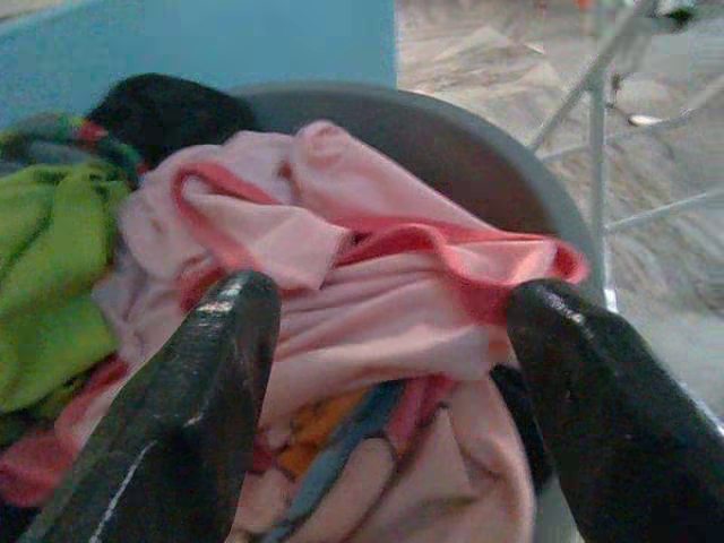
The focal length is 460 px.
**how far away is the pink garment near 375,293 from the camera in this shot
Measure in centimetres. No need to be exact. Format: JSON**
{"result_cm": 15}

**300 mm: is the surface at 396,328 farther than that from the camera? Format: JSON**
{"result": false}

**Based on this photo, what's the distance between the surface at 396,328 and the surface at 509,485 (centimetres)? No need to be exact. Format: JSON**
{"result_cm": 5}

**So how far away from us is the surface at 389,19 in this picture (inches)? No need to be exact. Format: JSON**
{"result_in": 15}

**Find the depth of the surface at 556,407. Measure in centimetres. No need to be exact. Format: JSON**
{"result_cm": 8}

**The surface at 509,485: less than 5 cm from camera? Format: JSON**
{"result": false}

